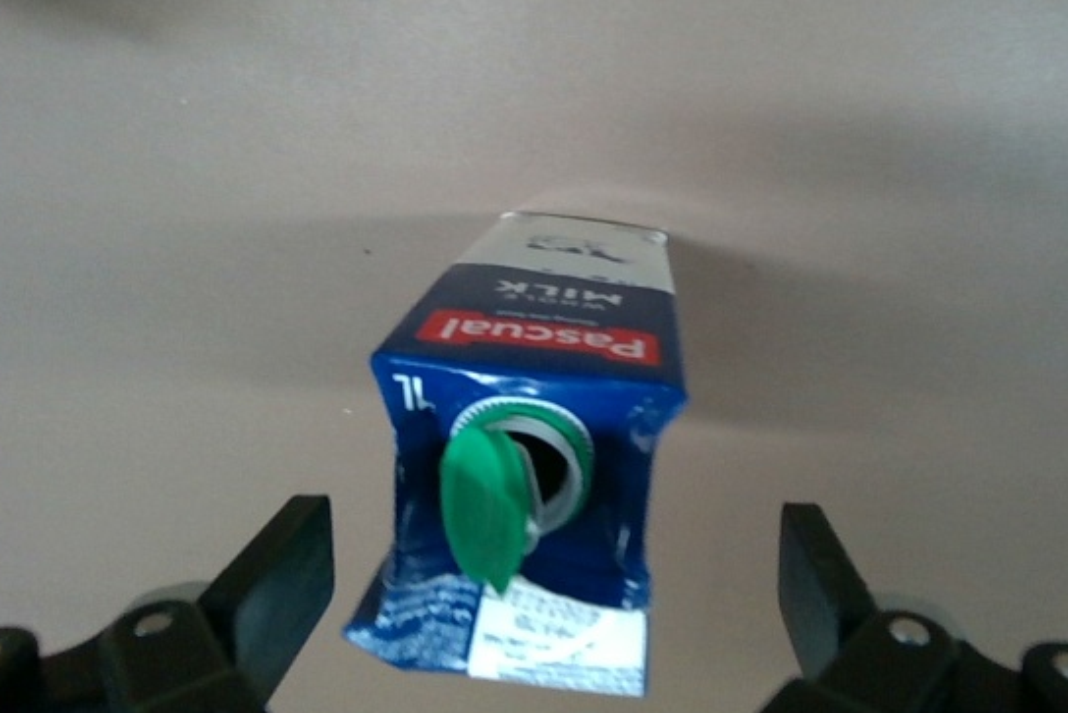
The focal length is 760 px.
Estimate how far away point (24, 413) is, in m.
0.383
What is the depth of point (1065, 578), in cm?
38.6
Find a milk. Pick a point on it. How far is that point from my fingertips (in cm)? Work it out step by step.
Where the fingertips would meet: at (557, 543), depth ≈ 16.4 cm
Milk: at (542, 368), depth ≈ 16.7 cm
Ahead = object depth - fingertip depth = 16.7 - 16.4 = 0.3 cm
Right of the fingertips ≈ -0.3 cm
Down from the fingertips ≈ -3.8 cm
Distance = sqrt(ahead^2 + right^2 + down^2) = sqrt(0.3^2 + (-0.3)^2 + (-3.8)^2) = 3.8 cm
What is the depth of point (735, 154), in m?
0.343
